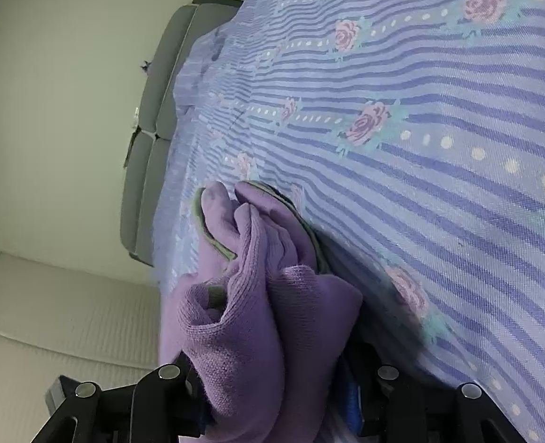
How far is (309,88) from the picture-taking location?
0.136 meters

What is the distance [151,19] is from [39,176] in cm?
145.4

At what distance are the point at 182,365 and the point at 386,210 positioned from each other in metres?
0.076

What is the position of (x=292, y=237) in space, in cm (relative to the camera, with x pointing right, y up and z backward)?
(0.8, -0.6, -11.7)

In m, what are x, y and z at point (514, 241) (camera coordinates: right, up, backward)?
(0.047, -0.003, -0.042)

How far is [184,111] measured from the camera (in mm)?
1271

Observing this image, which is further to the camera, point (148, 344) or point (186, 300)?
point (148, 344)

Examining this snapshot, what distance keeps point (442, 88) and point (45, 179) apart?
2.533m

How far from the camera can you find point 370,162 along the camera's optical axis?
8.9 cm

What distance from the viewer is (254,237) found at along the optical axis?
0.099 meters

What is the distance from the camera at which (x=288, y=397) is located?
8.1cm

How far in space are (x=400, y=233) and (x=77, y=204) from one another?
2450 mm

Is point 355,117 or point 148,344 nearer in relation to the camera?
point 355,117

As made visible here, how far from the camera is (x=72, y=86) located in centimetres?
155.3

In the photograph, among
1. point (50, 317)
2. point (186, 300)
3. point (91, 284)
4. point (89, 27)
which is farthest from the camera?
point (91, 284)

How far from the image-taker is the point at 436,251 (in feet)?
0.198

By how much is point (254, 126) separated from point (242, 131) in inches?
1.06

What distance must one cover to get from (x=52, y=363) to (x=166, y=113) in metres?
1.760

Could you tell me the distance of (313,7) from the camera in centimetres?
14.5

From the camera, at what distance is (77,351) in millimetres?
1504

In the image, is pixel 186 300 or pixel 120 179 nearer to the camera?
pixel 186 300

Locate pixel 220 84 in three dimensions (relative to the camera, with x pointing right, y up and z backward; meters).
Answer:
(-0.091, 0.240, -0.464)

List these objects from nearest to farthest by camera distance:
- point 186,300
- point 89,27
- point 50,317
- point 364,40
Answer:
point 186,300
point 364,40
point 89,27
point 50,317
